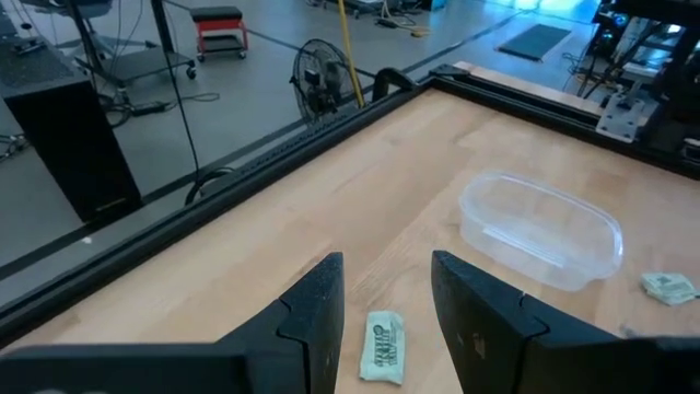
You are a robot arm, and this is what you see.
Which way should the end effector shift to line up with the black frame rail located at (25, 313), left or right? Left
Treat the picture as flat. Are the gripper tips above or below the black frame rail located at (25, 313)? Above
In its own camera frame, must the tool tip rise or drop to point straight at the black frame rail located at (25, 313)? Down
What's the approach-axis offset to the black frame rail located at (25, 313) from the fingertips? About 0.126m
